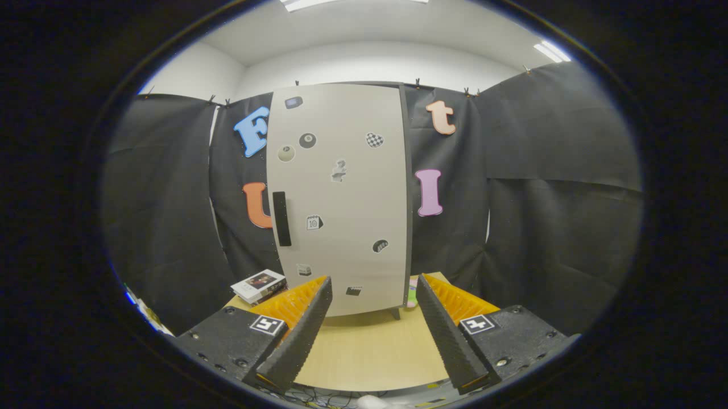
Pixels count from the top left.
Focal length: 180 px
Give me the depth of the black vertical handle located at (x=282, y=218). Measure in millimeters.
451 millimeters
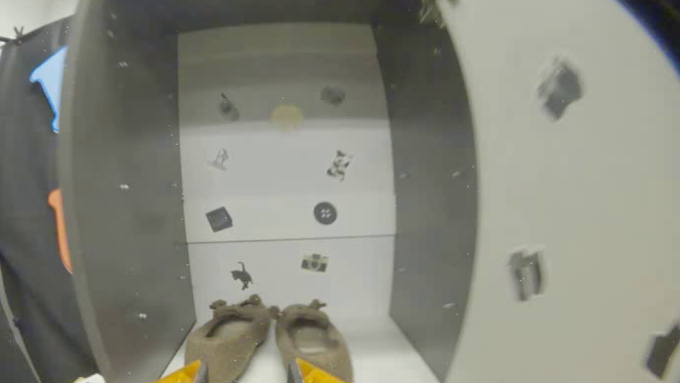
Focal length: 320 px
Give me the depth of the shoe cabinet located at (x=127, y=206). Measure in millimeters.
293 millimeters
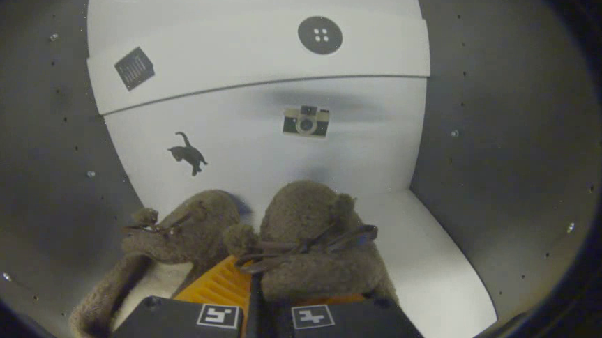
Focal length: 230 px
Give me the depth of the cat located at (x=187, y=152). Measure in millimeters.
209 millimeters
